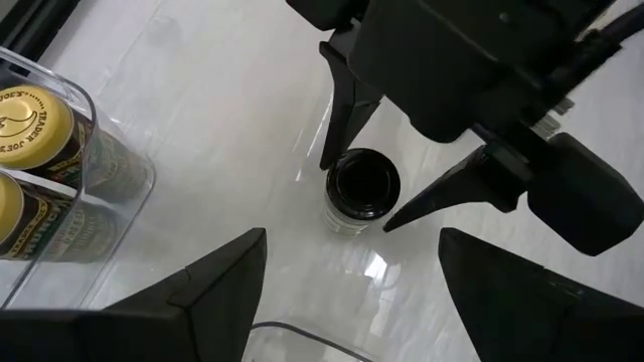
so where's the tan lid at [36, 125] relative to the camera? x, y, z please, in millimeters, axes x right, y down, z forward.
[-163, -33, 182]
